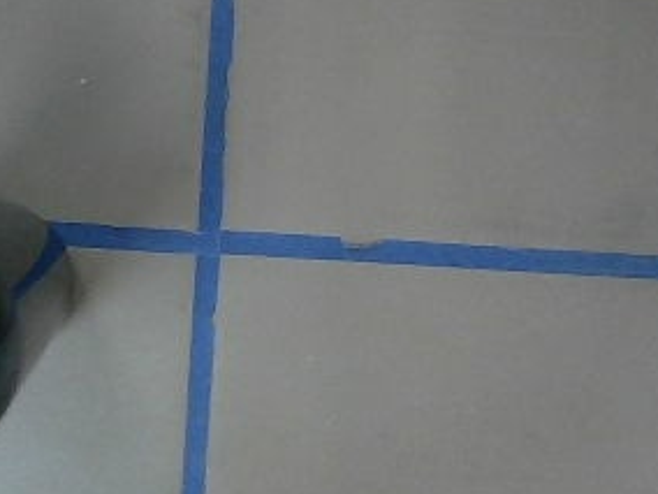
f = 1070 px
The point at (603, 112) appears at a camera distance of 45.1cm.
Along the camera's viewing axis, the point at (388, 207) is 44.5cm out.
From the viewpoint of this photo, the point at (188, 121) is 43.2cm away.
